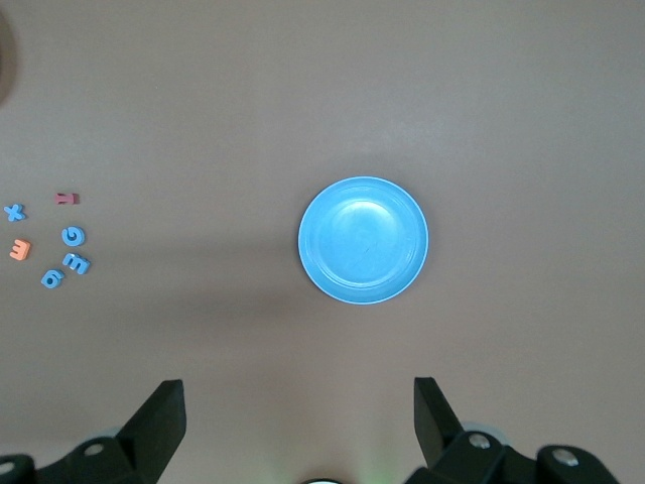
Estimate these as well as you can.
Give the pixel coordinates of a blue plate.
[363, 241]
